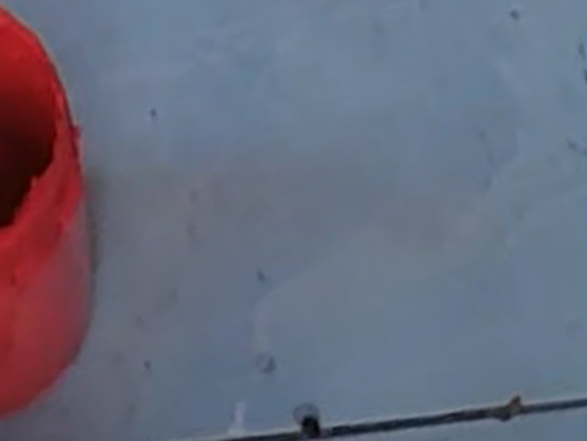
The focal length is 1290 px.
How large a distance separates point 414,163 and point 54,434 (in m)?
0.16

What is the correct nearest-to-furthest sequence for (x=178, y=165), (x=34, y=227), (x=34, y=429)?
(x=34, y=227) → (x=34, y=429) → (x=178, y=165)

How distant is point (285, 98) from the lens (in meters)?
0.48

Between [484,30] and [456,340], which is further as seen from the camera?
[484,30]

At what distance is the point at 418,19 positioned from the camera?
50.0cm

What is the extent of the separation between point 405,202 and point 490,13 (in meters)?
0.09

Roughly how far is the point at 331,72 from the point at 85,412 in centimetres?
15.9

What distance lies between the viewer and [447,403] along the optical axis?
441 mm

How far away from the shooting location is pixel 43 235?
1.069 ft

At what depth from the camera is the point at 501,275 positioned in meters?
0.46

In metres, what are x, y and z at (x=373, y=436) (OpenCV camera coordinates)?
(0.027, 0.072, 0.434)

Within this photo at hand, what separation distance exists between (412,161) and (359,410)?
9.6 cm

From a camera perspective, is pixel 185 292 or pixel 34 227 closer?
pixel 34 227

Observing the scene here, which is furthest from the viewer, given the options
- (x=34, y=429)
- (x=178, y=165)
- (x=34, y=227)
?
(x=178, y=165)

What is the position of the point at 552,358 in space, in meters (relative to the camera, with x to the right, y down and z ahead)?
(0.088, 0.047, 0.450)

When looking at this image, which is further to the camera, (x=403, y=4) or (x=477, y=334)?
(x=403, y=4)

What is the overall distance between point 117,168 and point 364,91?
0.322 ft

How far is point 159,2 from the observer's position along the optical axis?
0.49 metres

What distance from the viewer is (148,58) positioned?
480mm

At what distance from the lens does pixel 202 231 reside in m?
0.46

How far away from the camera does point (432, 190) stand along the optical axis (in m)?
0.47

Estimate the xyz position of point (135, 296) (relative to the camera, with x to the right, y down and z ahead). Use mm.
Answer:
(-54, 26, 443)
